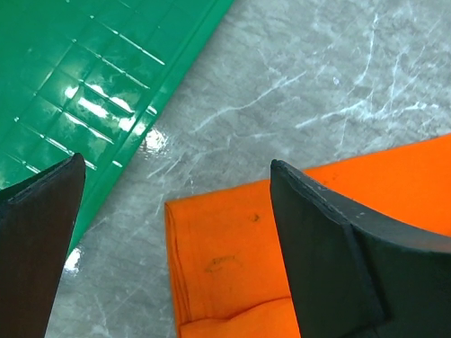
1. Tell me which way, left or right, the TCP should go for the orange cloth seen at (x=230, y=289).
The answer is right.
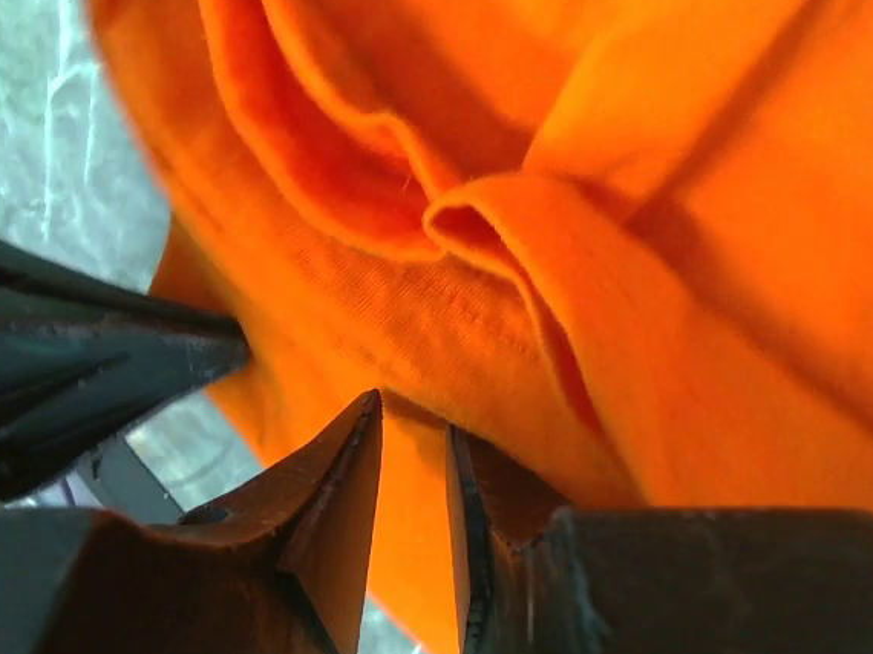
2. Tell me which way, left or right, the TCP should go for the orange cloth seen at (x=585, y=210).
The answer is right.
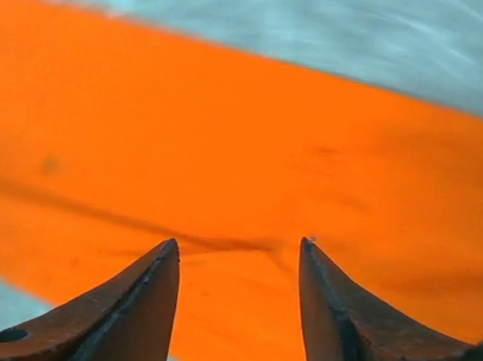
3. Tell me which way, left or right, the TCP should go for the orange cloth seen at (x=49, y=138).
The answer is left.
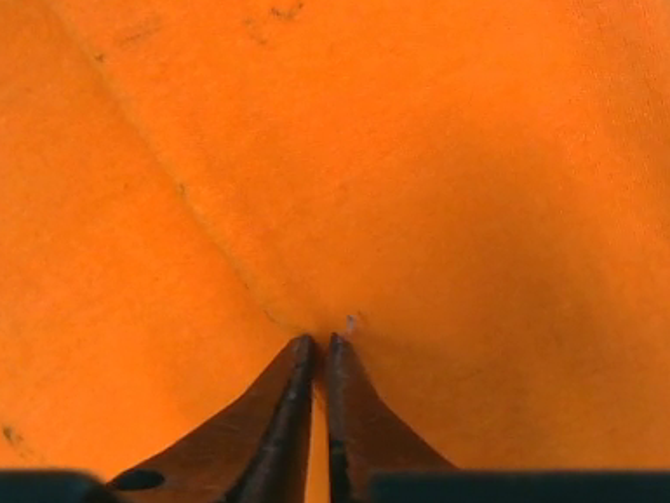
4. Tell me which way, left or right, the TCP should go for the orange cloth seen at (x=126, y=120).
The answer is left.
